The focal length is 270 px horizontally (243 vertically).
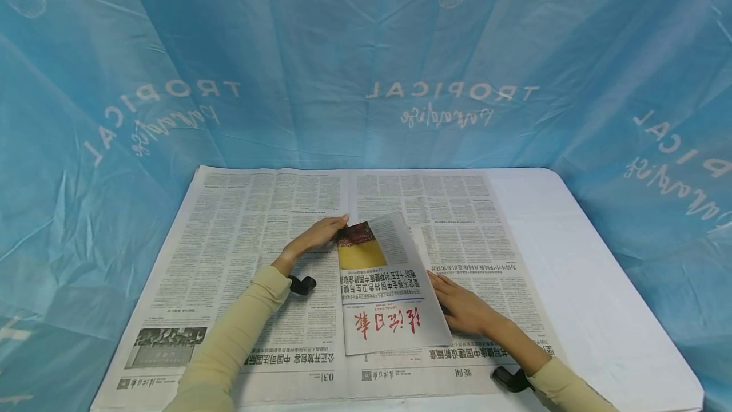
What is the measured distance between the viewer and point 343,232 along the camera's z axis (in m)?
0.601

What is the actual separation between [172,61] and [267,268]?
44.8 cm

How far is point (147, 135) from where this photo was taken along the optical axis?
53.9 cm

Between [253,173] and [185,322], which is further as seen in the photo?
[253,173]

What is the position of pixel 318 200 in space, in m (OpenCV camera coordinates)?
(-0.113, -0.013, 0.669)

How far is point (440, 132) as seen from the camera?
681 millimetres

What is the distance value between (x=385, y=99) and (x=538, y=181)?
50.6cm

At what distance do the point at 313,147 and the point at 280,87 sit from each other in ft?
0.581

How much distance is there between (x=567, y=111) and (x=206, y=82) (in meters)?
0.792

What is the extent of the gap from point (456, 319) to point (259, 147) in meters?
0.598

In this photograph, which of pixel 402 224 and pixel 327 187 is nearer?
pixel 402 224

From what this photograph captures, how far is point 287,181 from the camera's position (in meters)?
0.698

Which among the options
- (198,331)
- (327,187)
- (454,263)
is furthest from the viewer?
(327,187)

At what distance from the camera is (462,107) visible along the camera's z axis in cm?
62.0

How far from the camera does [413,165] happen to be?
770 mm

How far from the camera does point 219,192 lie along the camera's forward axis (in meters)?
0.669

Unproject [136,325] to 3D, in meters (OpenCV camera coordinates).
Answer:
(-0.404, 0.237, 0.479)

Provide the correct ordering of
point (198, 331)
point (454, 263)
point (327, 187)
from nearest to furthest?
point (198, 331)
point (454, 263)
point (327, 187)

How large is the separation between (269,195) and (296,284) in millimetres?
284

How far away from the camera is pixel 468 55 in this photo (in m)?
0.527

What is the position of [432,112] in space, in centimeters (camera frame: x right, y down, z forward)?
(16.0, -24.0, 63.1)

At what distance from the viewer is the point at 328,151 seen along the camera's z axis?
2.277 feet

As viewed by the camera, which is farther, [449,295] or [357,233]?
[357,233]
